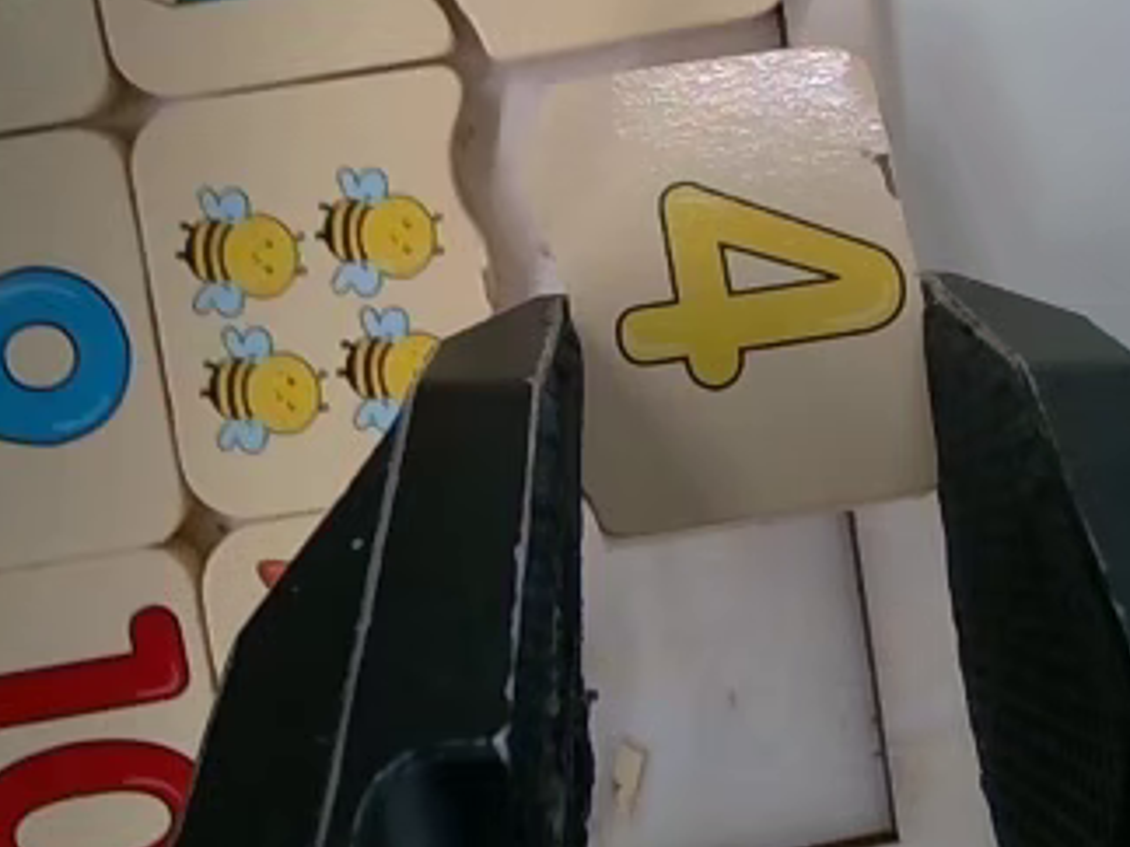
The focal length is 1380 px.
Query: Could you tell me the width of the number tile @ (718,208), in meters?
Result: 0.025 m
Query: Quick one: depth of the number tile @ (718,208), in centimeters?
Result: 10.0 cm
